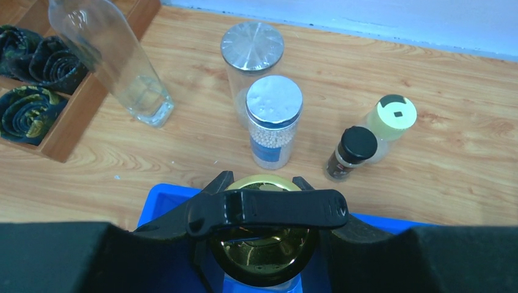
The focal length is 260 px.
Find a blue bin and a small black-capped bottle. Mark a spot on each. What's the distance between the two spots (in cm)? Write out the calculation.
Blue bin: at (168, 195), depth ~ 29.7 cm
Small black-capped bottle: at (357, 146), depth ~ 29.2 cm
Gap across the image ~ 21.8 cm
Depth gap = 29.7 - 29.2 = 0.5 cm
Distance = sqrt(gap across the image**2 + depth gap**2) = sqrt(21.8**2 + 0.5**2) = 21.8 cm
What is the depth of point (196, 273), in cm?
7.3
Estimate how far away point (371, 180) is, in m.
0.39
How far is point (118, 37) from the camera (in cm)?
26.9
